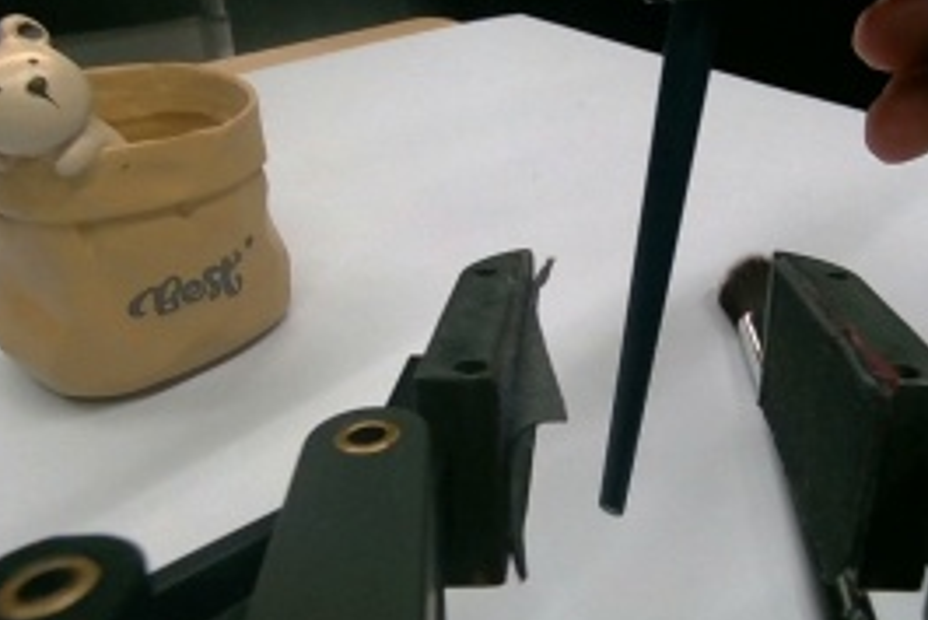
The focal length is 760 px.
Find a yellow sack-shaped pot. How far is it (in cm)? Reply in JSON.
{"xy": [138, 246], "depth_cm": 20.4}
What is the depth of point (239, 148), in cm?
21.9
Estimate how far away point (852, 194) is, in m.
0.377
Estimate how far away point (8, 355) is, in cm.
21.8
